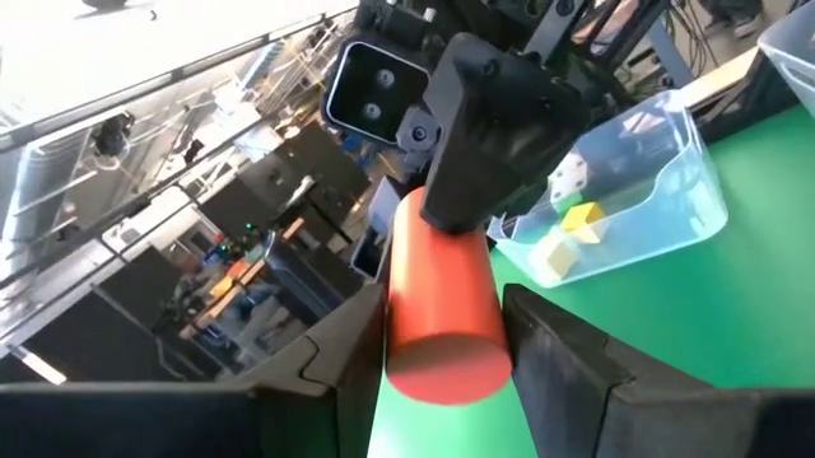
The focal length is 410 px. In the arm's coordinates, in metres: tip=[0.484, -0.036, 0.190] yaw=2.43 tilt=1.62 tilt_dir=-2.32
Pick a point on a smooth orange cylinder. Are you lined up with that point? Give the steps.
Smooth orange cylinder: at (448, 368)
Spot straight below the gripper: (448, 304)
Error right in the image ≈ -0.007 m
Error up in the image ≈ -0.017 m
Image right, in the arm's axes = (cos(yaw), sin(yaw)) = (cos(2.43), sin(2.43)) = (-0.757, 0.653)
Image up, in the arm's axes = (-sin(yaw), cos(yaw)) = (-0.653, -0.757)
Move = error right · image right + error up · image up = -0.007 · (-0.757, 0.653) + (-0.017) · (-0.653, -0.757) = (0.016, 0.008) m
Goal = tip + move = (0.484, -0.036) + (0.016, 0.008) = (0.500, -0.028) m
Length of the move = √(0.016² + 0.008²) = 0.018 m
Lined up (within 0.02 m)? 0.018 < 0.02, so yes
